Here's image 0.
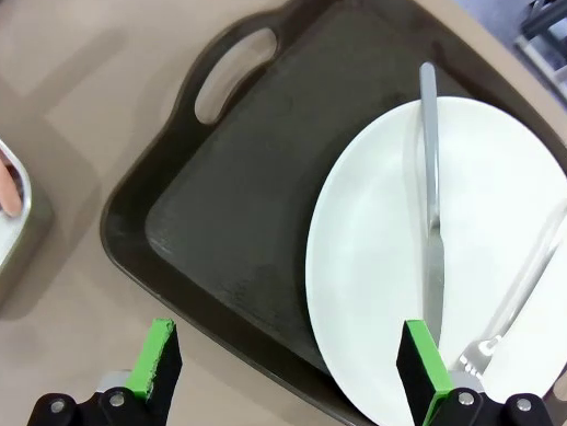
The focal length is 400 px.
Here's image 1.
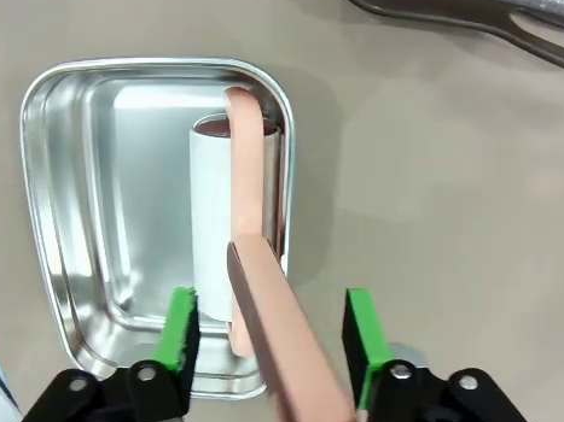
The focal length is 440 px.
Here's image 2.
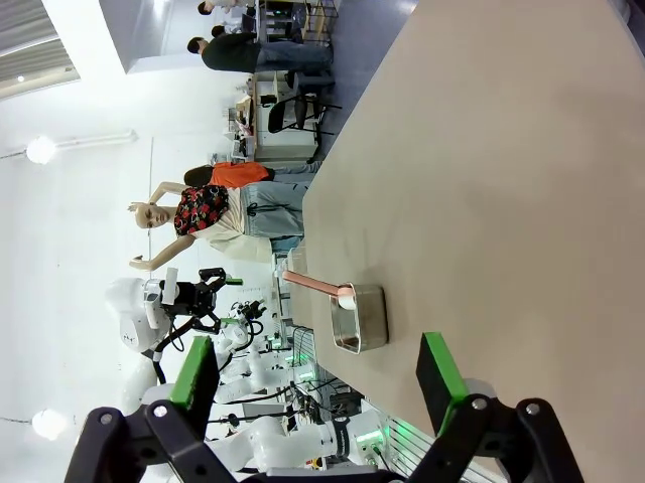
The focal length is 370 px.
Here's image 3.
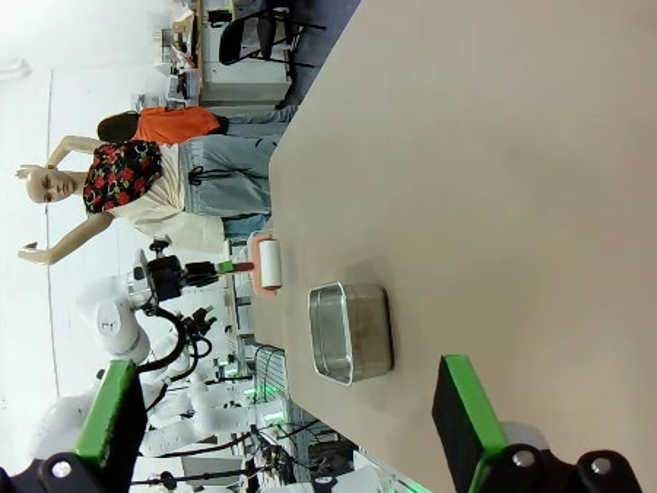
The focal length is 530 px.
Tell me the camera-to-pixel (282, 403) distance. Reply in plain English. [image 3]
Looks like 222.2 centimeters.
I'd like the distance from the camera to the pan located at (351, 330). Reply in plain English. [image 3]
It's roughly 59.8 centimeters from the lens.
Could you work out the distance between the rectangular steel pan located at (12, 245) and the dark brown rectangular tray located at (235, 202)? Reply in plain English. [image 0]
Close to 14.4 centimeters.
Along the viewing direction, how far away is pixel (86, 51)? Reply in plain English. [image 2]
The camera is 296.6 centimeters from pixel (86, 51).
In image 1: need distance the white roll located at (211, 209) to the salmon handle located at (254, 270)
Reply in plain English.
Roughly 5.2 centimeters.
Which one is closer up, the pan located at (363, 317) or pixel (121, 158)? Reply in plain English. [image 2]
Closer: the pan located at (363, 317)
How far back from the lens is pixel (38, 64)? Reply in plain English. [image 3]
Around 434.9 centimeters.
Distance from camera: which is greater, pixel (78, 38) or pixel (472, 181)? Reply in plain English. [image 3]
That would be pixel (78, 38).
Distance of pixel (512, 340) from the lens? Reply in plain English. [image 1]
That's 29.2 centimeters.
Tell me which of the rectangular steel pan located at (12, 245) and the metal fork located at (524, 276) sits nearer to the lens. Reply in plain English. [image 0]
That would be the rectangular steel pan.
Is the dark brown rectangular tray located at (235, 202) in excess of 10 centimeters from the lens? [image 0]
Yes.
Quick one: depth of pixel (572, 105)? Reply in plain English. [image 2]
I'd estimate 22.6 centimeters.
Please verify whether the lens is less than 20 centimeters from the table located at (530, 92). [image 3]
No.
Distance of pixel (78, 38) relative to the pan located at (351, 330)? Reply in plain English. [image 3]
My estimate is 469.6 centimeters.
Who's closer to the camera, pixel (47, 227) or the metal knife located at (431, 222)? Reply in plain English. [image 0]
That's pixel (47, 227).
